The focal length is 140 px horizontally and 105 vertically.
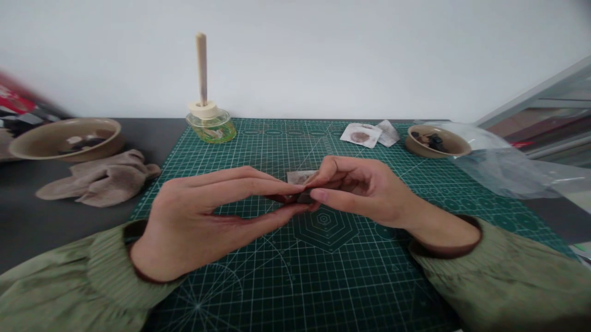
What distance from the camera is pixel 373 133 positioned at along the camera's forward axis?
0.315 m

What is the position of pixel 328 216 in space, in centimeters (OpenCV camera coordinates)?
(4.9, 9.3, 20.1)

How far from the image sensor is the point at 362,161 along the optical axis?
0.469 feet

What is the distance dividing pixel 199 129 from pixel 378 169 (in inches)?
10.72

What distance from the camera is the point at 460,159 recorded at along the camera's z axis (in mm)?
309

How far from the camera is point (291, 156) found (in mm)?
272

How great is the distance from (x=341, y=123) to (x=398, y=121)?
17.0 cm

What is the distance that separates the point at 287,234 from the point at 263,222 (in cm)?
8.5

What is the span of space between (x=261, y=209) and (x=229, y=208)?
0.033m

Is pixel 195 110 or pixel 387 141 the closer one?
pixel 195 110

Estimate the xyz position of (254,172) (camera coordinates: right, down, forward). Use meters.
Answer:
(-0.034, 0.007, 0.126)

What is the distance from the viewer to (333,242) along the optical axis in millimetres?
180

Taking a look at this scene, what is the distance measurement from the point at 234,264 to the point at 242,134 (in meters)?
0.275

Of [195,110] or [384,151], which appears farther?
[384,151]

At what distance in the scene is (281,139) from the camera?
30.2 cm

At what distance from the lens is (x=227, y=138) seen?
10.90 inches

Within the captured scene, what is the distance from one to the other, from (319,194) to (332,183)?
45mm

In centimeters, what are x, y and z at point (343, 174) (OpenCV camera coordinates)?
(5.6, 1.2, 16.1)

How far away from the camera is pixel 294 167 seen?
0.840 feet

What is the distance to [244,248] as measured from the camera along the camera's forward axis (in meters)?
0.169
